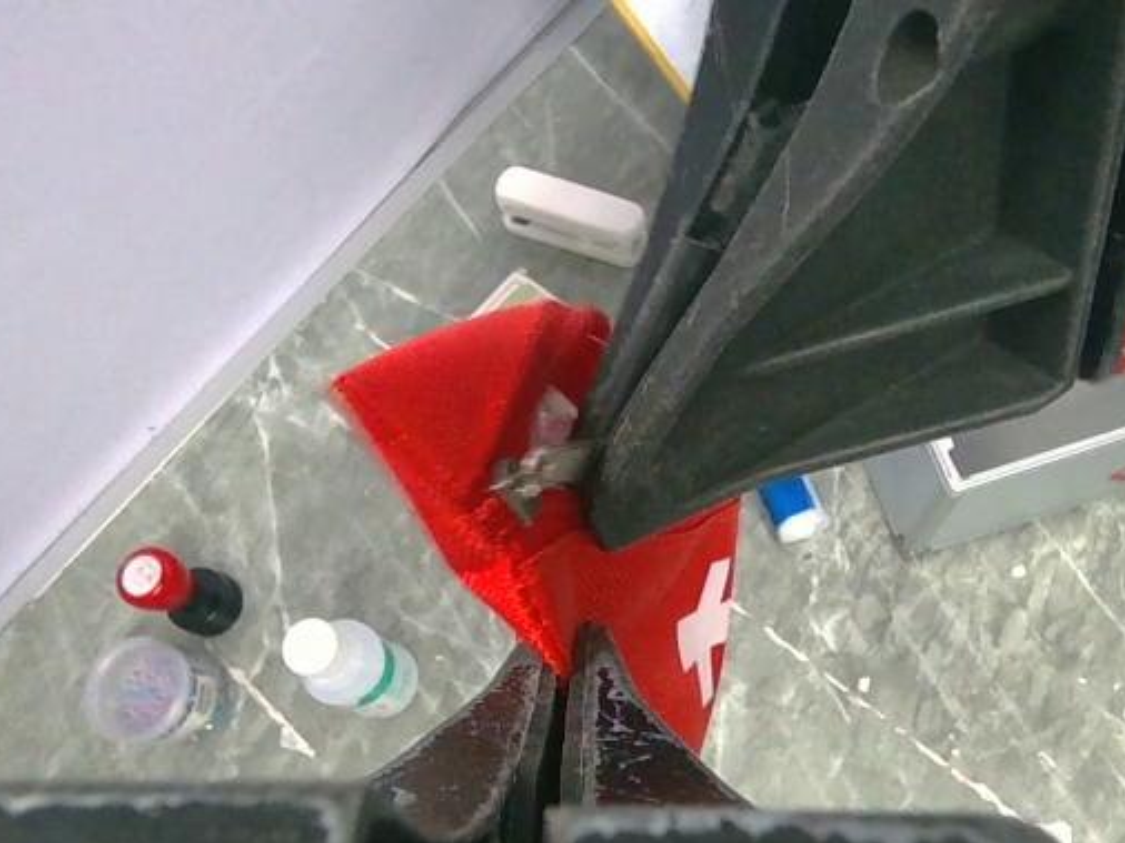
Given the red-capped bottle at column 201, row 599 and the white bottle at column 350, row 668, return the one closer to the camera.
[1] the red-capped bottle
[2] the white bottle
2
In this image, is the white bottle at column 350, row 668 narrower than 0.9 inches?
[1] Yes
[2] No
2
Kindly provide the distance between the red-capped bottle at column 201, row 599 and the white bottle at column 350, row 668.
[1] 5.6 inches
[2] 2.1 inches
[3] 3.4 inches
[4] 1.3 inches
1
